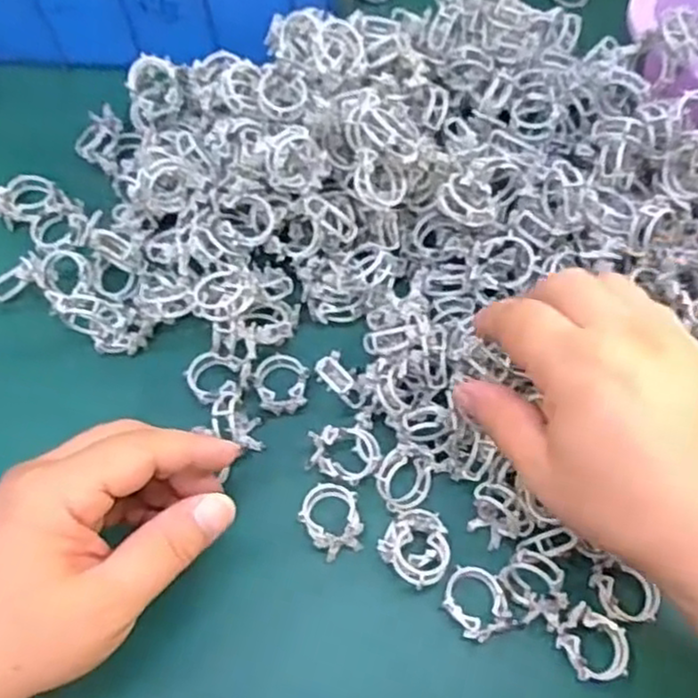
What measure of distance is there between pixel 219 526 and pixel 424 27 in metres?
0.275

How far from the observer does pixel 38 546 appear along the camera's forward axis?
0.763ft

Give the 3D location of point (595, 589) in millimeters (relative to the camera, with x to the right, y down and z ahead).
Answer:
(108, 106, 297)

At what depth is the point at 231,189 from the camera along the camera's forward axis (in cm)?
34.6

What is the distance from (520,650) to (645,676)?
52 mm

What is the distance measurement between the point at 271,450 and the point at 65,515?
0.114 m

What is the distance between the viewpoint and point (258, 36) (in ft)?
1.347

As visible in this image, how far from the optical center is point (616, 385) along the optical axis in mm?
220

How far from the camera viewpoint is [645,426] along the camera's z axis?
21.7 centimetres

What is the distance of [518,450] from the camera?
0.257 meters

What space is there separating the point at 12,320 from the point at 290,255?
0.148 m

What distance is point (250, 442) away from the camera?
333 mm

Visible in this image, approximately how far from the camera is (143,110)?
0.390 metres

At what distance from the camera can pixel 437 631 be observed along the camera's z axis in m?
0.295

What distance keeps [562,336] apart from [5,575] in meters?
0.200

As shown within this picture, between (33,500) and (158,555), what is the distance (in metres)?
0.046

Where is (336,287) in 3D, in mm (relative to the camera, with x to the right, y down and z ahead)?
(-6, -29, 354)

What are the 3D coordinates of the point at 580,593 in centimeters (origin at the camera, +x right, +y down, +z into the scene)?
(10.2, 10.9, 29.9)
